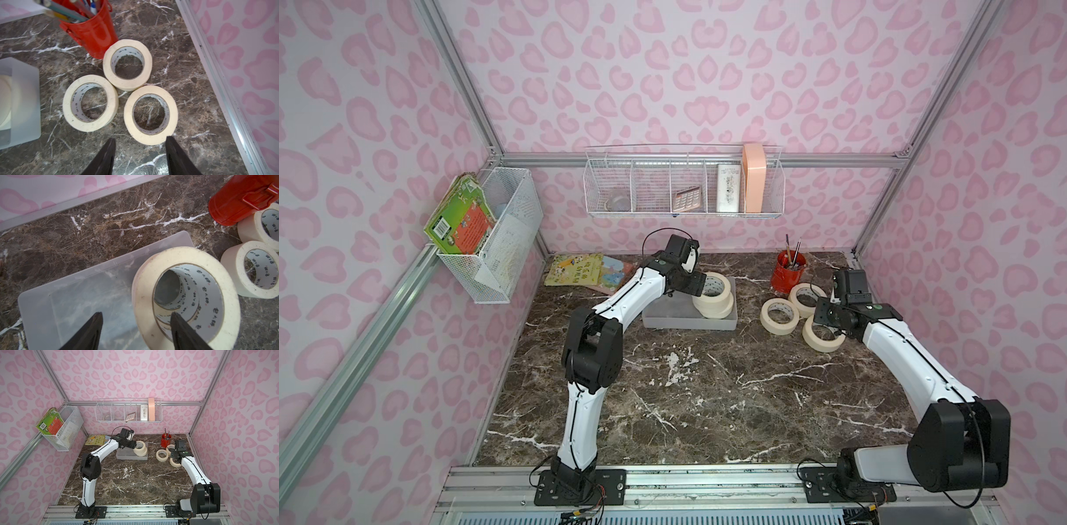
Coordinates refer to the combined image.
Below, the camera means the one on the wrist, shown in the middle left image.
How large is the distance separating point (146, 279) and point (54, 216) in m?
0.255

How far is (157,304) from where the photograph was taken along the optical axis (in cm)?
19.9

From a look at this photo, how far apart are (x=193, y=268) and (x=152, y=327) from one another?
77 millimetres

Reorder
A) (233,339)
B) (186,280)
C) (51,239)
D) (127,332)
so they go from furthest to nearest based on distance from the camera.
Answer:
(51,239), (127,332), (186,280), (233,339)

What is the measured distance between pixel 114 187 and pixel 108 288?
23.3 cm

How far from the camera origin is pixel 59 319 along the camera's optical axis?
0.599 ft

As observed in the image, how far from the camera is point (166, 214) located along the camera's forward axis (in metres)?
0.245

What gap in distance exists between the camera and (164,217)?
24.3 centimetres

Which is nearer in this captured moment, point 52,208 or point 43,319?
point 43,319

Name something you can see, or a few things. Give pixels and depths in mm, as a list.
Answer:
- grey storage box (75,303): 189 mm

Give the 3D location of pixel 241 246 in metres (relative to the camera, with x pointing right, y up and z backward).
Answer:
(0.227, 0.030, -0.211)

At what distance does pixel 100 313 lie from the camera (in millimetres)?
93

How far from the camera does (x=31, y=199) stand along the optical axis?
205 mm

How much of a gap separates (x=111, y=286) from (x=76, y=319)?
84mm

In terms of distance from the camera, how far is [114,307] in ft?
0.638

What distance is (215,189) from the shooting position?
27.5 centimetres

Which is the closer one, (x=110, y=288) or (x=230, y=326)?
(x=230, y=326)

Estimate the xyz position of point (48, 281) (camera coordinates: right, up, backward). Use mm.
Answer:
(-176, -36, -194)
